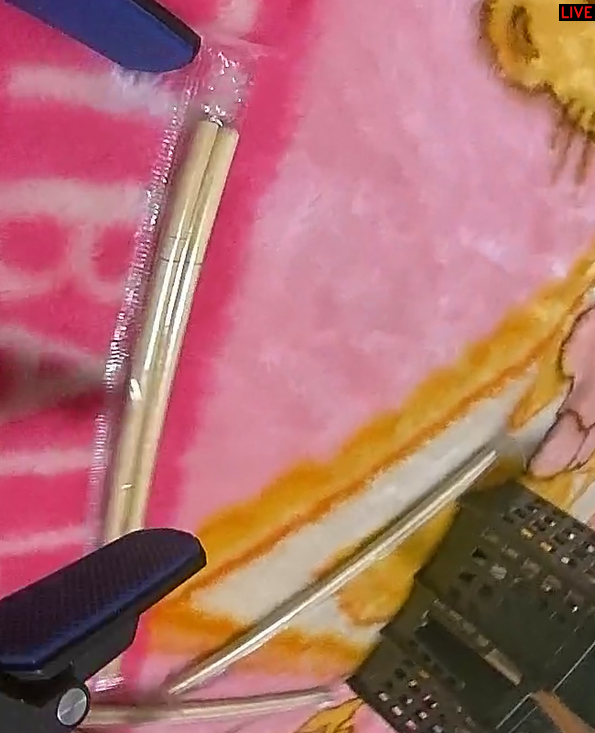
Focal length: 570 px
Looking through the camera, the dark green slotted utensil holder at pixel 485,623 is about 0.274 meters away.
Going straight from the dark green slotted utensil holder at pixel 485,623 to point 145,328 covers 0.248 meters.
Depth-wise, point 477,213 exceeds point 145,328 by 0.049 meters.
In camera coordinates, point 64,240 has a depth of 0.111 meters.
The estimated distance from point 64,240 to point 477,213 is 0.134 meters.
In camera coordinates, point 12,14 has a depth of 0.080 meters.
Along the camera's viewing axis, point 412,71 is 0.136 meters out.
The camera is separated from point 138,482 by 0.153 meters.
